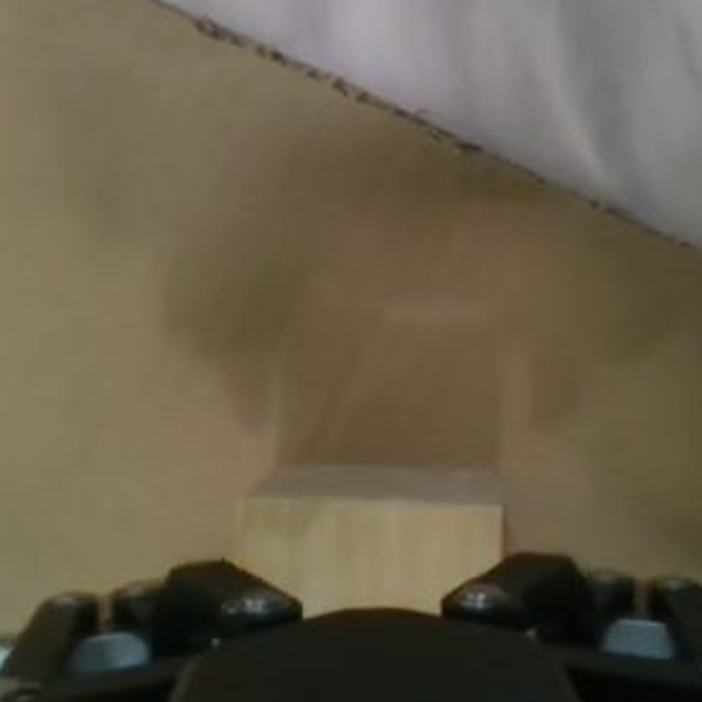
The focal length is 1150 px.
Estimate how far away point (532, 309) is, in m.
0.314
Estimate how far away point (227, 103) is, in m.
0.318
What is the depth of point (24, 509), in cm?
31.7
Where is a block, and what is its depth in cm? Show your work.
Position in the image: (364, 537)
Opposite edges: (235, 540), (502, 540)
Size in pixels = 502 - 235 = 267 px
Physical size ~ 5.9 cm
Distance = focal length * physical size / size in pixels = 1150 * 5.9 / 267 = 25.4 cm
